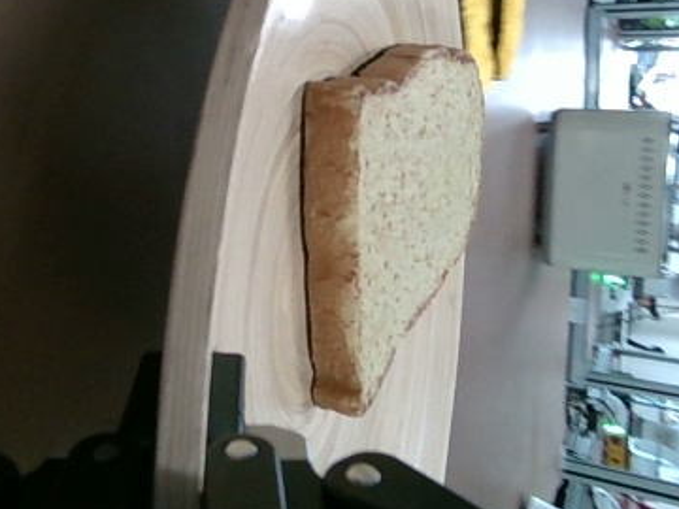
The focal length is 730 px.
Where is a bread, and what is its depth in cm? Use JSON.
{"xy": [391, 134], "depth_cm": 24.6}
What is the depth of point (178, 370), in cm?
11.6
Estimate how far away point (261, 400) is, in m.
0.22
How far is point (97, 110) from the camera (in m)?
0.22
